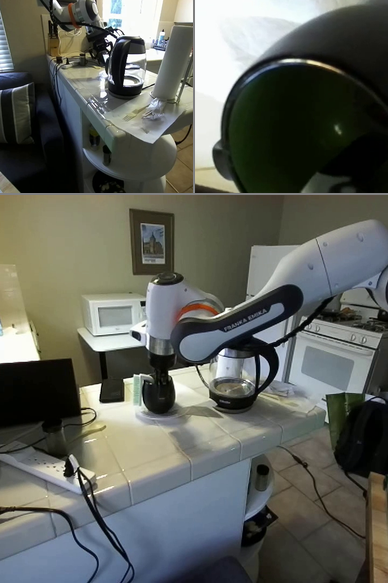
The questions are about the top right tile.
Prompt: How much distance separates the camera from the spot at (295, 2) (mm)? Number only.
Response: 242

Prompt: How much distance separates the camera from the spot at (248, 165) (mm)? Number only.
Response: 188

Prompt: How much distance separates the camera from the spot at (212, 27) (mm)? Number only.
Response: 280

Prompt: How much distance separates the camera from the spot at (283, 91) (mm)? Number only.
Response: 194

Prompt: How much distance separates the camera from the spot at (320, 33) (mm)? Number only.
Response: 162

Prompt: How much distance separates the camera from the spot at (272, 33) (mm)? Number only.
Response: 262

